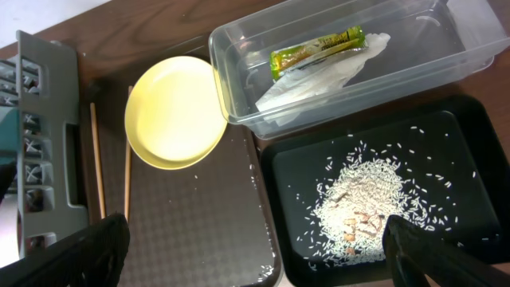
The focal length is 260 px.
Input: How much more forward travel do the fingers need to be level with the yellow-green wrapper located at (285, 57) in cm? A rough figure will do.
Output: 32
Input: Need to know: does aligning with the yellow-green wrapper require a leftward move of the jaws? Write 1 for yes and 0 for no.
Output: 0
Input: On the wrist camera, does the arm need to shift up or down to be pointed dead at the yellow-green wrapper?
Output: up
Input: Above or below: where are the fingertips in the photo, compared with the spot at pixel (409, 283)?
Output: above
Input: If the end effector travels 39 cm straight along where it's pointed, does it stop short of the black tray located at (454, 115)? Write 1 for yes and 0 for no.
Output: 0
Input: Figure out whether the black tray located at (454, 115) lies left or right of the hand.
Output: right
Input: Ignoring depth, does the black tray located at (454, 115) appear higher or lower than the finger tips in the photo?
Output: higher
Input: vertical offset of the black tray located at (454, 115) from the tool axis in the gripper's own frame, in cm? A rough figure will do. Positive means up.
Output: -4
